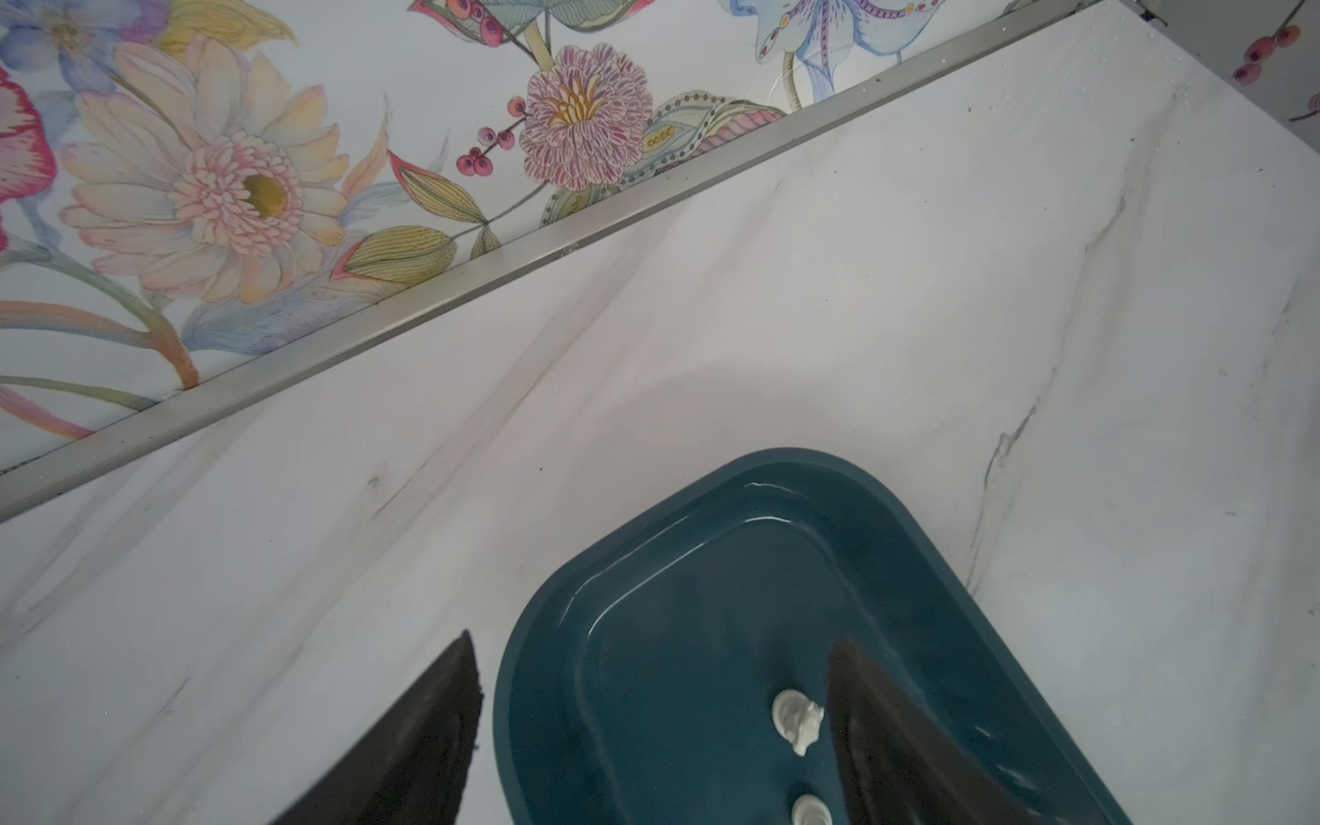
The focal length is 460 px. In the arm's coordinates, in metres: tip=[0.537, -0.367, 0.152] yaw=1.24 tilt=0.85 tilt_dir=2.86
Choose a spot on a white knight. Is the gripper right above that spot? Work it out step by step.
White knight: pixel (798, 717)
Spot straight below the gripper: (665, 631)
Gap right in the picture ≈ 0.056 m
Gap up in the picture ≈ -0.031 m
Picture right, in the arm's axes = (cos(yaw), sin(yaw)) = (cos(1.24), sin(1.24)) = (0.325, 0.946)
Picture up, in the arm's axes = (-sin(yaw), cos(yaw)) = (-0.946, 0.325)
Move = gap right × picture right + gap up × picture up = 0.056 × (0.325, 0.946) + (-0.031) × (-0.946, 0.325) = (0.048, 0.043) m
New position = tip + move = (0.537, -0.367) + (0.048, 0.043) = (0.585, -0.324) m
Length of the move = √(0.048² + 0.043²) = 0.064 m
Lined up (within 0.02 m)? 0.064 ≥ 0.02, so no
